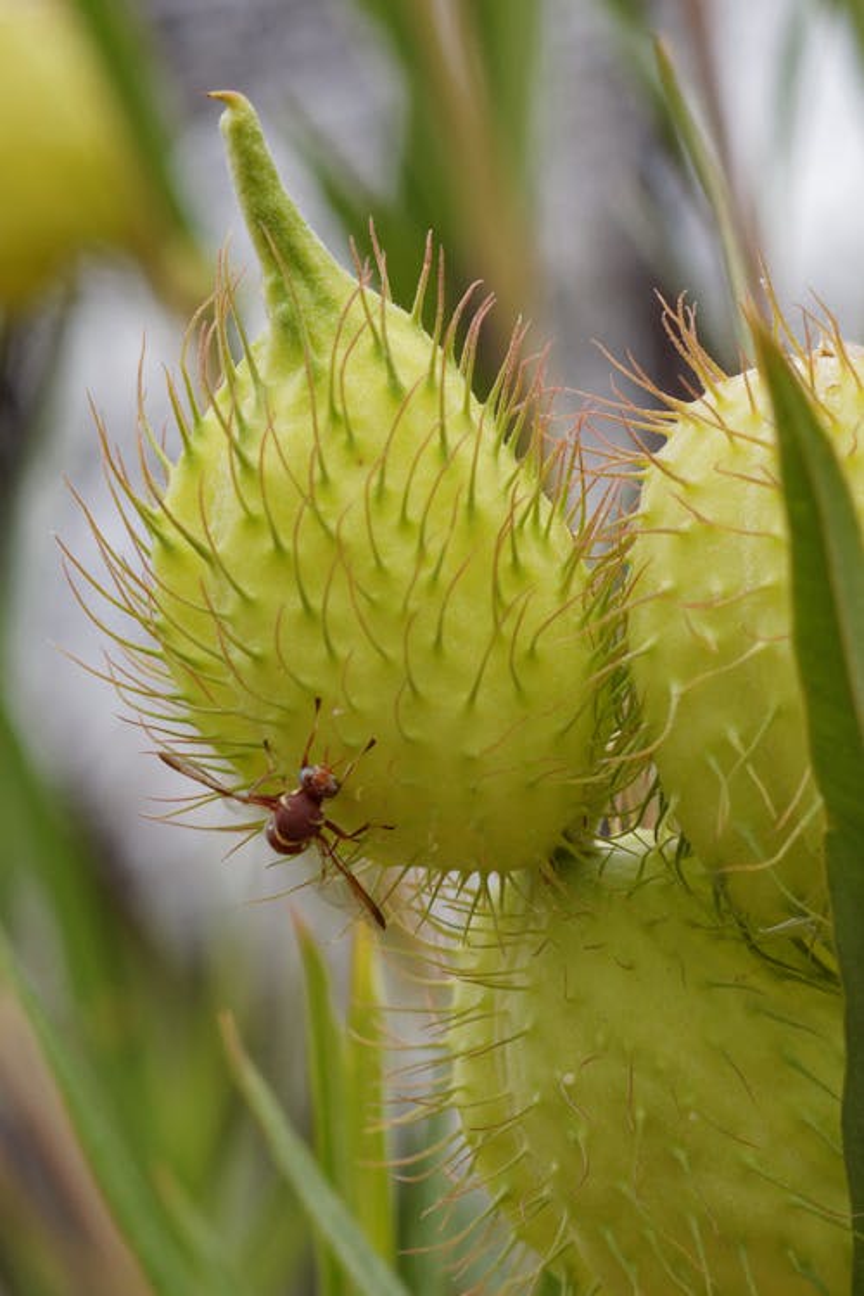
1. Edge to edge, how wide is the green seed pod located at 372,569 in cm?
roughly 3.1 centimetres
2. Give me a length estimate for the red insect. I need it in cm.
roughly 1.9 centimetres
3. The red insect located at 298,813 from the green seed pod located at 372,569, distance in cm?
roughly 1.7 centimetres
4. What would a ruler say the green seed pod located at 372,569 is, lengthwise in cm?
roughly 5.5 centimetres
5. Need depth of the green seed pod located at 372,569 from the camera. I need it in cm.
roughly 17.7 centimetres
